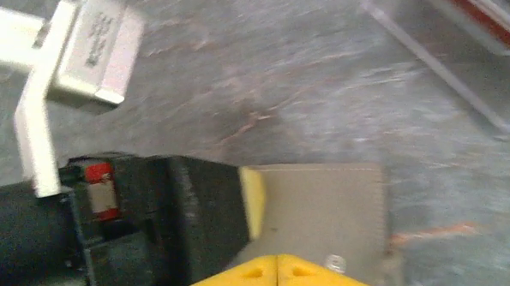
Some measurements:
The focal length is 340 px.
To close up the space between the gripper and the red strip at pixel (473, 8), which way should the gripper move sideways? Right
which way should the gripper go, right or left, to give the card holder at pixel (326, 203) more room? Left
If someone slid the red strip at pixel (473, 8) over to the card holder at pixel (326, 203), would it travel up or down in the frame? Down
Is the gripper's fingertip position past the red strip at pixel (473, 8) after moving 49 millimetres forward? No
